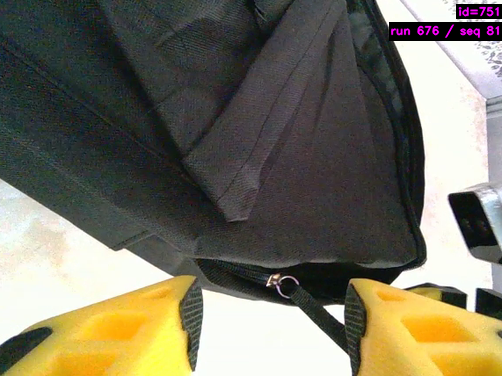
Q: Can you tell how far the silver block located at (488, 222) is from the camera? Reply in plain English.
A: The depth is 18.4 centimeters.
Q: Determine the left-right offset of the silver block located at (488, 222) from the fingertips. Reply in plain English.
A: Around 11.5 centimeters to the right.
